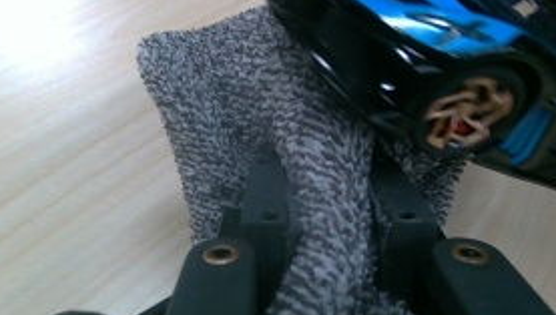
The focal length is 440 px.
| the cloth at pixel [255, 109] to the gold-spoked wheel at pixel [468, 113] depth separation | 2.1 cm. |
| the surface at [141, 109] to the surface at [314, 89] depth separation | 9.9 cm. |
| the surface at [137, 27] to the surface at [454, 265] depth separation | 15.7 cm. |
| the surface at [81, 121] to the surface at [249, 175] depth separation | 9.2 cm. |
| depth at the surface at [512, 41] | 8.1 cm. |
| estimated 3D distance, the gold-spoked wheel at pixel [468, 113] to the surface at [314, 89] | 3.2 cm. |
